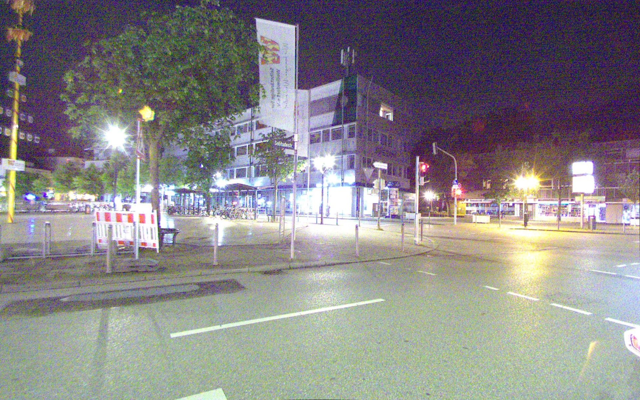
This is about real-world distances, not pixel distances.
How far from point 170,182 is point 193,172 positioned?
9.72 m

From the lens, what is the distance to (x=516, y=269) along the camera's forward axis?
7684 millimetres

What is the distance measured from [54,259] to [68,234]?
5.81 m

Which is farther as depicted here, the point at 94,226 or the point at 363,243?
the point at 363,243

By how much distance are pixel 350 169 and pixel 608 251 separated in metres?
28.4

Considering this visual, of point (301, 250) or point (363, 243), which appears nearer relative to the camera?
point (301, 250)

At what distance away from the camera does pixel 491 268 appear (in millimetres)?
7753

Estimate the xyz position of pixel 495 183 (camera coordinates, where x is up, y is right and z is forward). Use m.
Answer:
(2.41, 23.03, 43.67)

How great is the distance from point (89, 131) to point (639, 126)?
2445 inches

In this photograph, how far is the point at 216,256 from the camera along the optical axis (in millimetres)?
8120

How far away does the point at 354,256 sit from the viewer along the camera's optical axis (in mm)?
9172

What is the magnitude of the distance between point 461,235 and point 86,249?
1582 cm

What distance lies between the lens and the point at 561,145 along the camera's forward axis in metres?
38.6

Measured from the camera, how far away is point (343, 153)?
39529mm

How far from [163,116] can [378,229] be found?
12609 millimetres

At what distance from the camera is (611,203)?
42733 millimetres

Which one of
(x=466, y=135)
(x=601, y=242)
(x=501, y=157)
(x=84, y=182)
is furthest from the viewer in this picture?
(x=466, y=135)

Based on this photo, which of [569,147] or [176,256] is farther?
[569,147]

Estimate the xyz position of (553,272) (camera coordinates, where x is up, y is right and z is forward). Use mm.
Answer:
(-1505, 5161, 7342)

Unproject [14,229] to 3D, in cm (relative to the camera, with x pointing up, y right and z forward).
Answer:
(-106, -1272, 1354)

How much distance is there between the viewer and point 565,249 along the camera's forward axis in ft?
39.7

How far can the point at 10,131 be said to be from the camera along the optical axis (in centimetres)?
1829

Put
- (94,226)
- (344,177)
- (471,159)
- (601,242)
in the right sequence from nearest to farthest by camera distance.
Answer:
1. (94,226)
2. (601,242)
3. (344,177)
4. (471,159)
